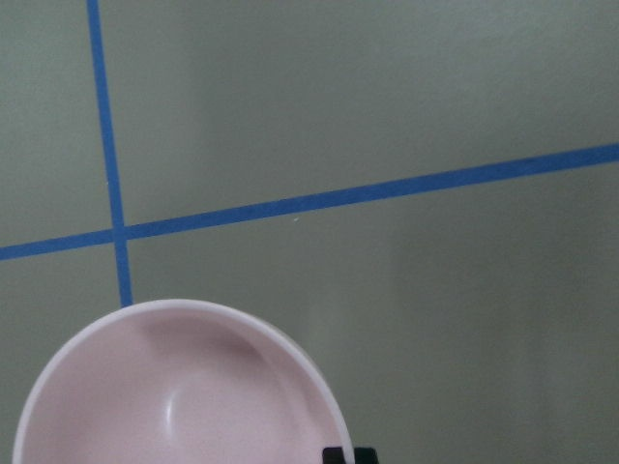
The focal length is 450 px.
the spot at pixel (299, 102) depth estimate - 28 centimeters
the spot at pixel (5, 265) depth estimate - 33 centimeters
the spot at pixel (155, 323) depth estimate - 19 centimeters
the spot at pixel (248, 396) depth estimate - 21 centimeters
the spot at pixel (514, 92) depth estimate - 26 centimeters
